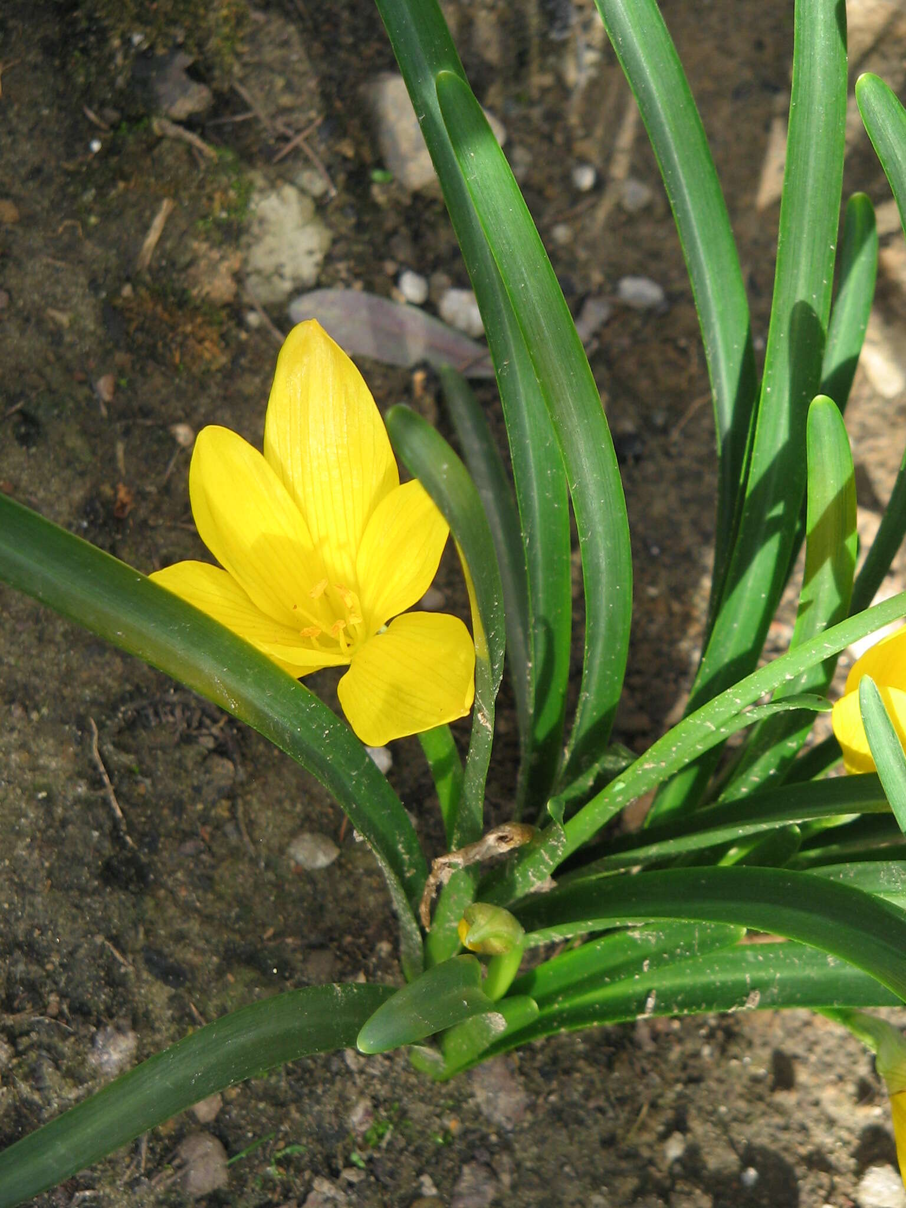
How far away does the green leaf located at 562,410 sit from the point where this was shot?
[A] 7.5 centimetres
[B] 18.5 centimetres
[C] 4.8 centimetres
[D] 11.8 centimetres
[B] 18.5 centimetres
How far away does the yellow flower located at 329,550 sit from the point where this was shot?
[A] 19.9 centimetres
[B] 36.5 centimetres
[A] 19.9 centimetres
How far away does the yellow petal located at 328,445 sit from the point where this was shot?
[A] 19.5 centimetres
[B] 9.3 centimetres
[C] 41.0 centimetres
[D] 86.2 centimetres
[A] 19.5 centimetres
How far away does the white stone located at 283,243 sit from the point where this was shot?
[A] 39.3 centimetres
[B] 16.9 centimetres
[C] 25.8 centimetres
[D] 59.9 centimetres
[C] 25.8 centimetres
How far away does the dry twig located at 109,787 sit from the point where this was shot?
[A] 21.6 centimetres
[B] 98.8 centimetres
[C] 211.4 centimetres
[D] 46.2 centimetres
[A] 21.6 centimetres
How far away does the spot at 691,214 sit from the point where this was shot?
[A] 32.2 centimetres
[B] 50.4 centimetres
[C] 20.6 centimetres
[C] 20.6 centimetres
